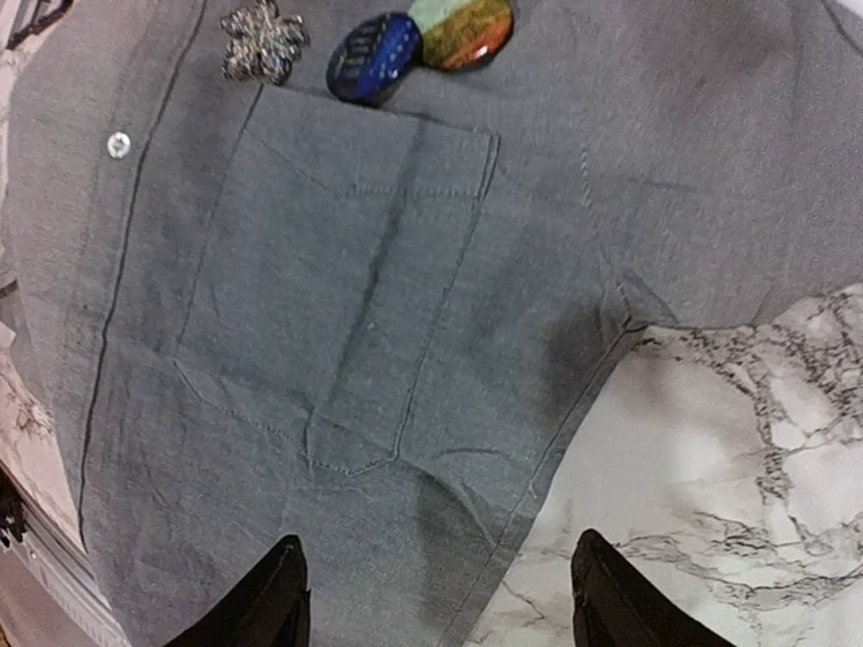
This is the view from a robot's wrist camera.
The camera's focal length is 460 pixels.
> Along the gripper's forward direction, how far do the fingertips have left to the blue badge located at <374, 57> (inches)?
~4.9 inches.
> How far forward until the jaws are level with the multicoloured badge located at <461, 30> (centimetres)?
~11.8 centimetres.
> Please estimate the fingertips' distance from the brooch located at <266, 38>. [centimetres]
~20.7 centimetres.
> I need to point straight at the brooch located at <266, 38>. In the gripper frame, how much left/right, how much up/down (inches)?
Left by 2.9 inches, up by 5.1 inches.
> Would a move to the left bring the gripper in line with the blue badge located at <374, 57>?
Yes.
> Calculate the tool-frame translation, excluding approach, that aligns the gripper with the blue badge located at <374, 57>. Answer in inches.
Left by 0.9 inches, up by 4.5 inches.
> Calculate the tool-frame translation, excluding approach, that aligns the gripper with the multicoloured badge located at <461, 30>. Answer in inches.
Right by 0.4 inches, up by 4.9 inches.
